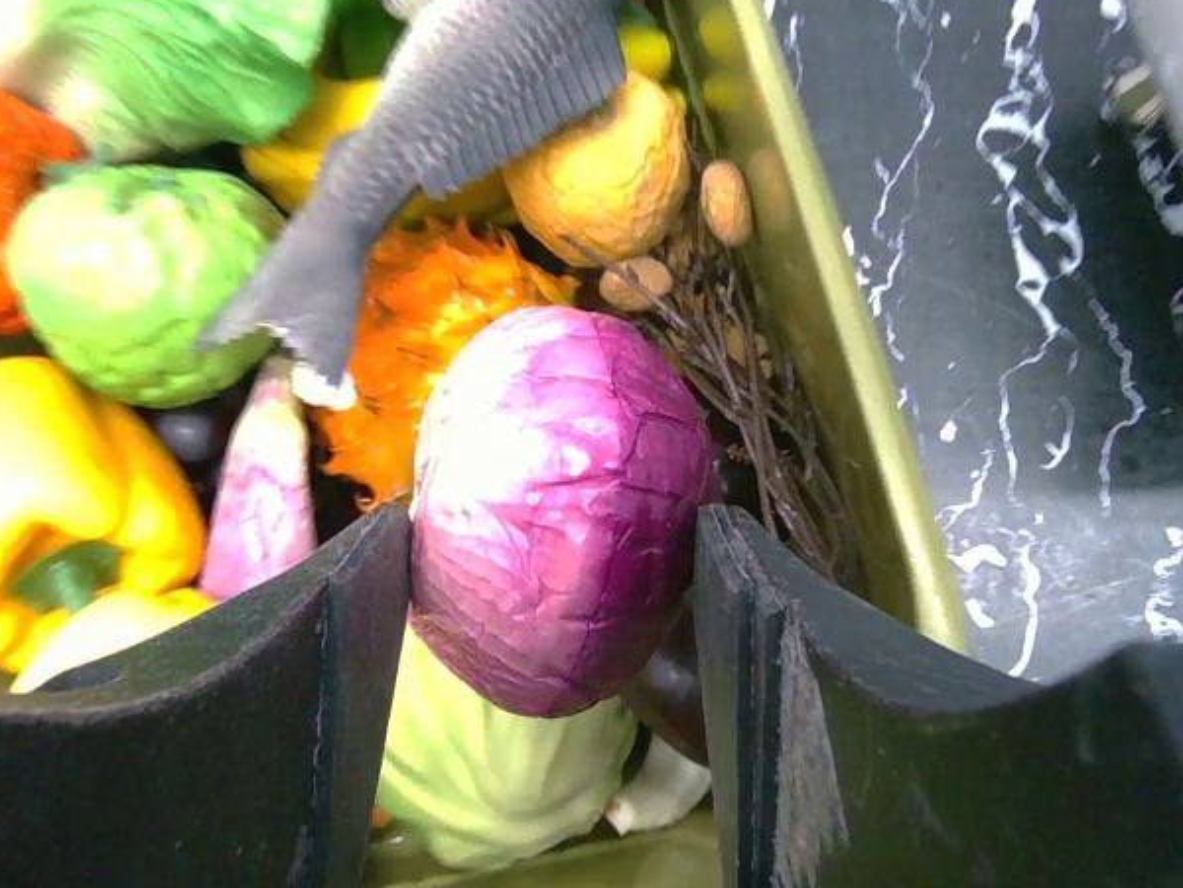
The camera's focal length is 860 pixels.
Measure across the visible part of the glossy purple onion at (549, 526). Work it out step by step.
True span ~ 6.8 cm
Edge pixels: (505, 708), (601, 315)
Apparent span = sqrt((601 - 505)**2 + (708 - 315)**2) = 405 px
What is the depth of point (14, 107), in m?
0.264
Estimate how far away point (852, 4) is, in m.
0.367
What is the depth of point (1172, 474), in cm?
30.5
